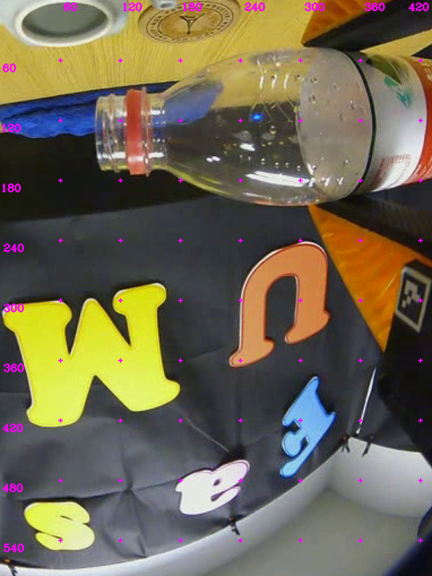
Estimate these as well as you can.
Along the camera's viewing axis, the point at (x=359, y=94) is 9.3 cm out.
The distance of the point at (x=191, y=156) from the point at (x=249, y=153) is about 1.9 cm.
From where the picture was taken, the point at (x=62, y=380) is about 67.5 cm away.
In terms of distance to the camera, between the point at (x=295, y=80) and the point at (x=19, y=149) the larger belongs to the point at (x=19, y=149).
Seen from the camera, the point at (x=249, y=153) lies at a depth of 9.9 cm.
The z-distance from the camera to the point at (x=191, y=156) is 10.0 cm.
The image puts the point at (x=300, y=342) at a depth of 89.6 cm.
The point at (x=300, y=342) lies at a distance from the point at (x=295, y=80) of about 85.6 cm.
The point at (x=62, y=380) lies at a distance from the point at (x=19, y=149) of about 46.5 cm.
